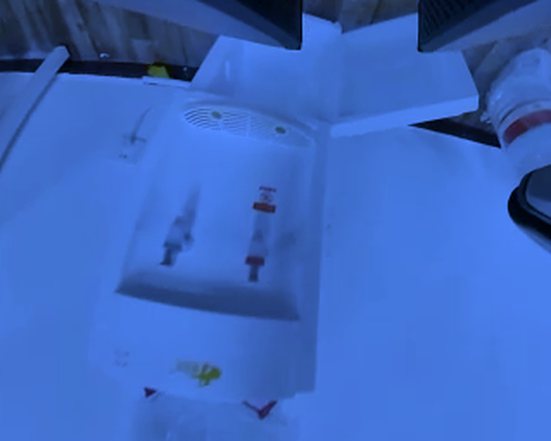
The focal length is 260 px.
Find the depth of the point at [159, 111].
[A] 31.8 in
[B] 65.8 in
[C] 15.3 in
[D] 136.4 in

[A]

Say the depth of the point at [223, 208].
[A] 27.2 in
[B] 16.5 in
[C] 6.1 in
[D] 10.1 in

[B]

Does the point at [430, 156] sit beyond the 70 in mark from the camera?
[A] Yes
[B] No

[B]

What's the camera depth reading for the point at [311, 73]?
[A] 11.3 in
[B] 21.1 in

[B]

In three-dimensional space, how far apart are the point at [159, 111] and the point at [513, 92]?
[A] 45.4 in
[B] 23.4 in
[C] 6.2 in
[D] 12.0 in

[A]

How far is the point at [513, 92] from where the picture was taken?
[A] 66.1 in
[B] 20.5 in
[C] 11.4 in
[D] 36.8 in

[B]

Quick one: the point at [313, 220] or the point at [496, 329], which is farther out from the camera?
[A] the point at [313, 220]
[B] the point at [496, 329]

[B]

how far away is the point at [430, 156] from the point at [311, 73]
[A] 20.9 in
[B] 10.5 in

[A]

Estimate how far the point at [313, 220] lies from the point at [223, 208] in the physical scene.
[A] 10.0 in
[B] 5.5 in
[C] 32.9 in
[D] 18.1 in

[B]

